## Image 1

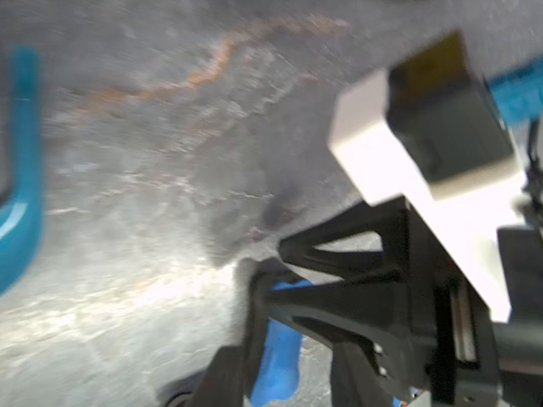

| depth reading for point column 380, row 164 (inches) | 4.1 |
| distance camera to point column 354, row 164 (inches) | 4.2 |
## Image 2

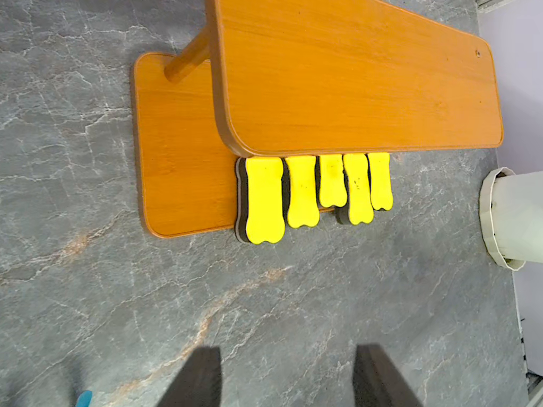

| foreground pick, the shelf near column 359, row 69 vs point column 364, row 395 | point column 364, row 395 |
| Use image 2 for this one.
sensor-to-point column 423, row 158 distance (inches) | 19.5 |
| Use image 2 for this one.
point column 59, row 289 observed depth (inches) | 9.5 |
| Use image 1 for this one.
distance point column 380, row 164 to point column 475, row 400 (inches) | 3.4 |
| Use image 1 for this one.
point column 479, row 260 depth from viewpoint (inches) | 4.6 |
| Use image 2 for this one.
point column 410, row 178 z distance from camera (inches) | 18.7 |
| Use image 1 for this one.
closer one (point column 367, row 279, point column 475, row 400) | point column 475, row 400 |
